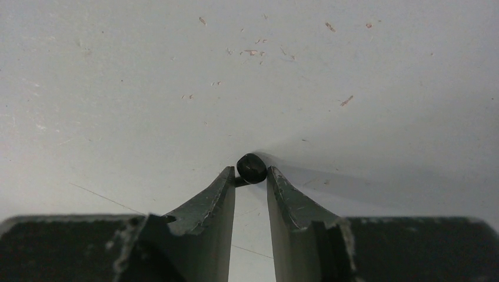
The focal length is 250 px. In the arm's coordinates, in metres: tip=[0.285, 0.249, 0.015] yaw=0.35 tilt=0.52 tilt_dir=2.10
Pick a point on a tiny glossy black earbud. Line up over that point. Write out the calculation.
Tiny glossy black earbud: pixel (252, 167)
Spot straight below the gripper: (250, 171)
Error right in the picture ≈ 0.001 m
Error up in the picture ≈ 0.003 m
Picture right, in the arm's axes = (cos(yaw), sin(yaw)) = (cos(0.35), sin(0.35)) = (0.939, 0.343)
Picture up, in the arm's axes = (-sin(yaw), cos(yaw)) = (-0.343, 0.939)
Move = error right × picture right + error up × picture up = 0.001 × (0.939, 0.343) + 0.003 × (-0.343, 0.939) = (0.000, 0.003) m
Target = tip + move = (0.285, 0.249) + (0.000, 0.003) = (0.285, 0.252) m
Length of the move = √(0.000² + 0.003²) = 0.003 m
Lined up before the move (within 0.02 m)? 0.003 < 0.02, so yes
